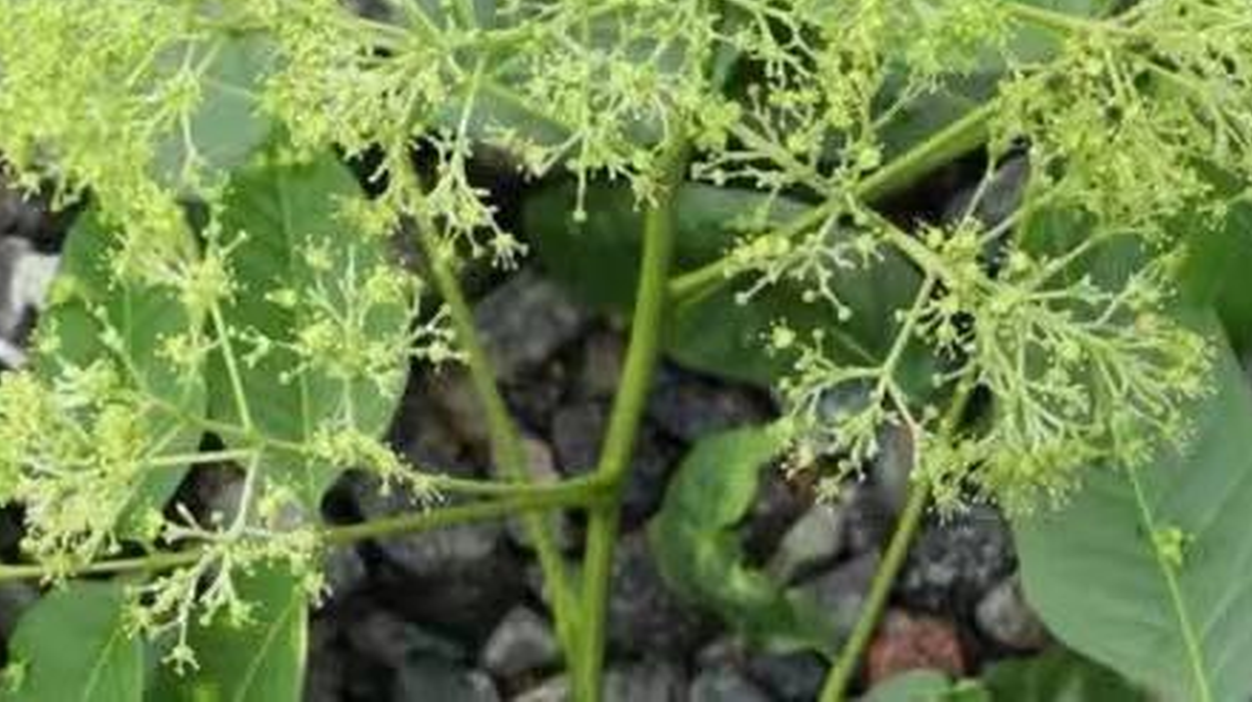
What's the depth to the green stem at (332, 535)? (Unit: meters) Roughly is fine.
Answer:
0.54 m
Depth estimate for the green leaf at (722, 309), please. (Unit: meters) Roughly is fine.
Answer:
0.59 m
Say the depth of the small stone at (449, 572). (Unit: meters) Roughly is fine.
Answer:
0.59 m
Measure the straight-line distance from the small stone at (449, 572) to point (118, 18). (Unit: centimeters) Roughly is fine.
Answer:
10 cm
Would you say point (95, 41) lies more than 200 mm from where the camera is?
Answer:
Yes
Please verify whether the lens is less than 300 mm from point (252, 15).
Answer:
No
